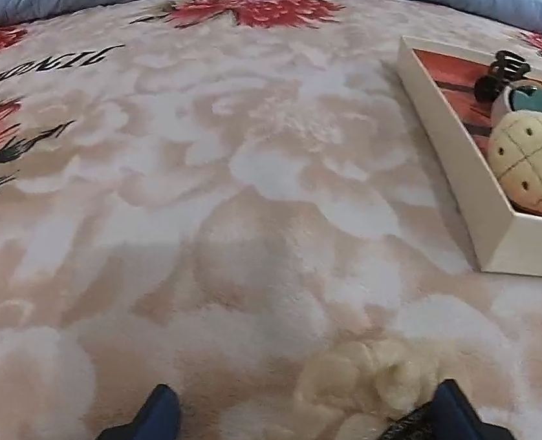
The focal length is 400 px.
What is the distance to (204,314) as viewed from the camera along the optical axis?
0.142 metres

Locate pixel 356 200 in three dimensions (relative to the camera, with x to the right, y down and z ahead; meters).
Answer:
(0.040, -0.010, 0.189)

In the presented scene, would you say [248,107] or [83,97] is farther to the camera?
[83,97]

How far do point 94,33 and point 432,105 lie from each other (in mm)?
464

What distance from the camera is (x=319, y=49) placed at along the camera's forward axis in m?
0.362

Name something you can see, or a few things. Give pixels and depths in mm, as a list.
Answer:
- pineapple plush (540, 167): 162 mm

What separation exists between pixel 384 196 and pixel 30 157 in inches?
8.68

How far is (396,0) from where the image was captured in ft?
1.935

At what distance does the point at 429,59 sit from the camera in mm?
312

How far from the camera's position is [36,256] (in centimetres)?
16.5

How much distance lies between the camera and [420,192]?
7.73 inches

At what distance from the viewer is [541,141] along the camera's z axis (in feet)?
0.539

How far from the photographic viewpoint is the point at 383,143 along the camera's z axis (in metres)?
0.231

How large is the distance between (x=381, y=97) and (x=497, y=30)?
444 mm

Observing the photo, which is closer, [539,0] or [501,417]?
[501,417]

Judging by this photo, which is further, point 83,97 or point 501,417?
point 83,97

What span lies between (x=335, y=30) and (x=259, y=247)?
0.359m

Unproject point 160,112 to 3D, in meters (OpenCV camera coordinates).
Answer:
(-0.076, -0.076, 0.263)
